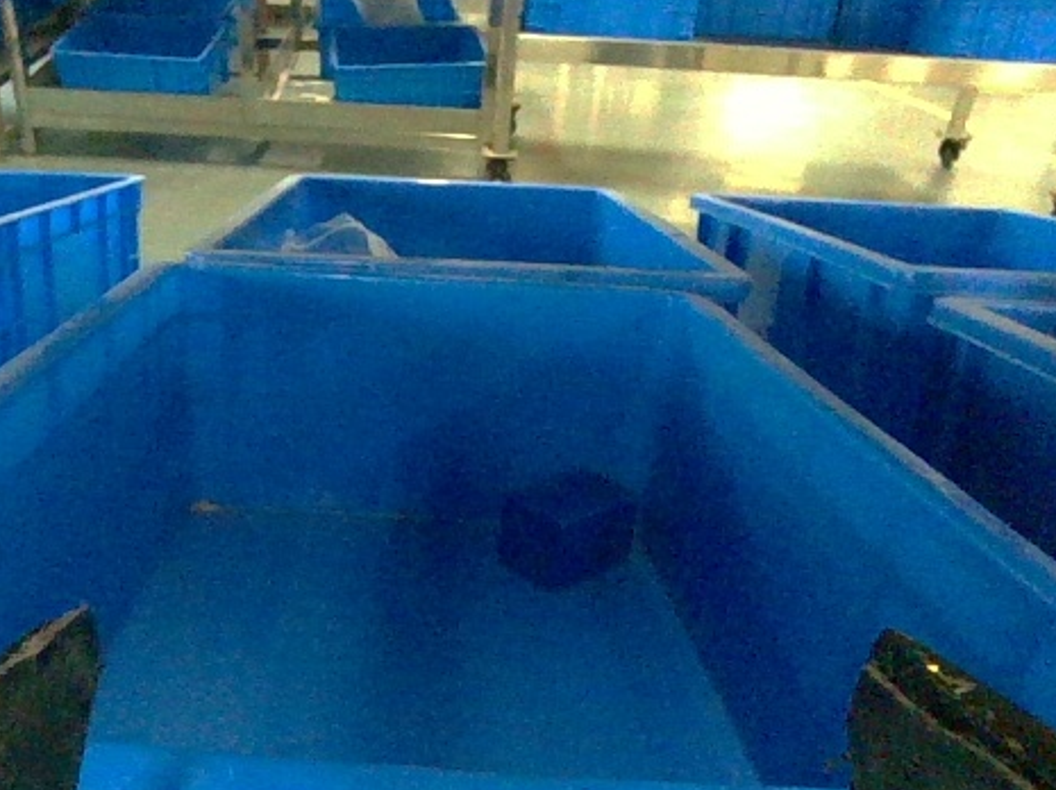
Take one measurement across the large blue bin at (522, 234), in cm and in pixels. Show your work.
Actual size ≈ 36.1 cm
Endpoints: (250, 209), (711, 253)
Apparent size = √((711 - 250)² + (253 - 209)²) = 463 px
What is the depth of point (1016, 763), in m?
0.076
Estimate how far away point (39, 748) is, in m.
0.089
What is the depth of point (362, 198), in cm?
97.3
